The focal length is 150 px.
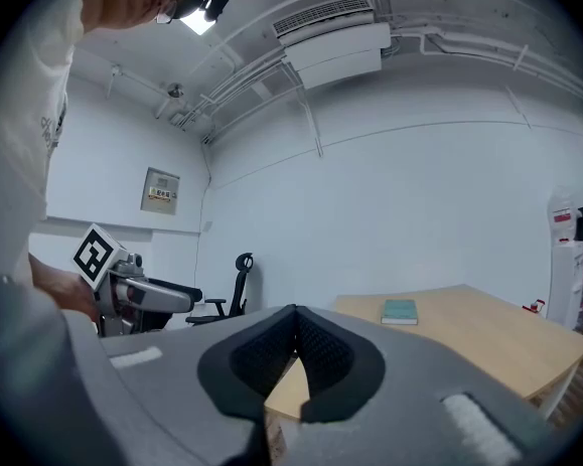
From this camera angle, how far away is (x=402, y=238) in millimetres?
977

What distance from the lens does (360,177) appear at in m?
1.159

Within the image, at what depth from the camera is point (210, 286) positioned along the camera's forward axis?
6.325 feet

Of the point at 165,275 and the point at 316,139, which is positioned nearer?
the point at 316,139

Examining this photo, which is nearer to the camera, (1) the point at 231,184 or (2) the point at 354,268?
(2) the point at 354,268

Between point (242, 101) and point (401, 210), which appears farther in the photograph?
point (242, 101)

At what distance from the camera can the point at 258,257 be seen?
157.3cm

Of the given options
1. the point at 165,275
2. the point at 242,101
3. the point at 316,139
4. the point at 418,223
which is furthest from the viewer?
the point at 242,101

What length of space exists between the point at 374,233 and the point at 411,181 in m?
0.510

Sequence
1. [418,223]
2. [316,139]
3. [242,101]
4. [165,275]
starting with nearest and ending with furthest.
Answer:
1. [418,223]
2. [316,139]
3. [165,275]
4. [242,101]

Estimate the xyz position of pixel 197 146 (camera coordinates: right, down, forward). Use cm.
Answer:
(-144.5, -132.8, 197.9)

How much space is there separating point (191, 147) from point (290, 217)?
1.915 m

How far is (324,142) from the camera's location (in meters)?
1.337

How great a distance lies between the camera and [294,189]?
56.74 inches

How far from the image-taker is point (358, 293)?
1087 millimetres

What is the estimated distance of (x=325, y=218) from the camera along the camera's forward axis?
4.176 feet

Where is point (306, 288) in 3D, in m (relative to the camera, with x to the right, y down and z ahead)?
(0.131, 0.488, 1.297)

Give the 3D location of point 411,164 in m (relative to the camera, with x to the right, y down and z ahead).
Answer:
(0.951, -0.552, 0.968)

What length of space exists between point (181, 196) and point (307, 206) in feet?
5.467

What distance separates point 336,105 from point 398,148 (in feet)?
2.689

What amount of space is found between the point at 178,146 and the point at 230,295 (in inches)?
84.36

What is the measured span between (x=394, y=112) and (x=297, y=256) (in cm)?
164.1

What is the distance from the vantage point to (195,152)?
1.949 m
